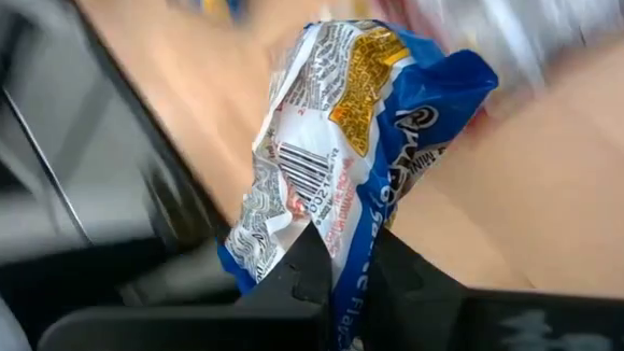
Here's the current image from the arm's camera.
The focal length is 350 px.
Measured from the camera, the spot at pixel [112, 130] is 45.3 cm away.
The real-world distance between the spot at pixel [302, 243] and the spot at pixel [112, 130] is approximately 46.1 cm.
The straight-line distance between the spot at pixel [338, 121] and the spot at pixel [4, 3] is 73.5 cm.
